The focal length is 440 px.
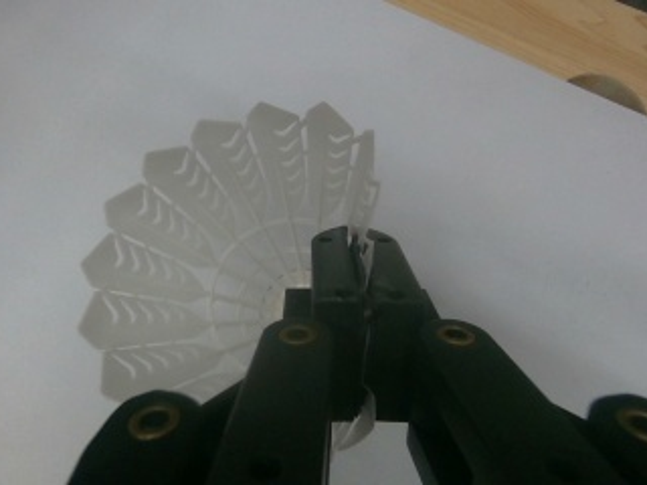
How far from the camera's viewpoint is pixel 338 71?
0.220 meters

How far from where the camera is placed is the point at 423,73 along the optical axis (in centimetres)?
22.4

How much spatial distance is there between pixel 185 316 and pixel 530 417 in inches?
4.95

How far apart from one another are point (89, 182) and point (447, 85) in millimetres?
177

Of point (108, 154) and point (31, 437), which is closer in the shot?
point (31, 437)

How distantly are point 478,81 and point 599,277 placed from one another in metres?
0.110

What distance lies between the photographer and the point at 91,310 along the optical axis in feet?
0.544

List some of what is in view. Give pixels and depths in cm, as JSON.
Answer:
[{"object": "white shuttlecock", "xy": [223, 273], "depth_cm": 16.3}]

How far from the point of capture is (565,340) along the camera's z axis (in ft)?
0.601

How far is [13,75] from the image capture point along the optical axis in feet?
0.670

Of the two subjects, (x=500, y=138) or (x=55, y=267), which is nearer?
(x=55, y=267)

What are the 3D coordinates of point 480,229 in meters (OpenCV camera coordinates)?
(0.069, -0.006, 0.197)

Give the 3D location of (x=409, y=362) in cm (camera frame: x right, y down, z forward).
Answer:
(1.5, 2.2, 7.9)

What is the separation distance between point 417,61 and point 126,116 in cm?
14.7

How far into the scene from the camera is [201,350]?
0.504ft

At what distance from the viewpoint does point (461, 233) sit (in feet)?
0.642

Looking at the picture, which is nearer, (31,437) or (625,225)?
(31,437)

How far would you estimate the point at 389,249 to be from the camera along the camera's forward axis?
106mm
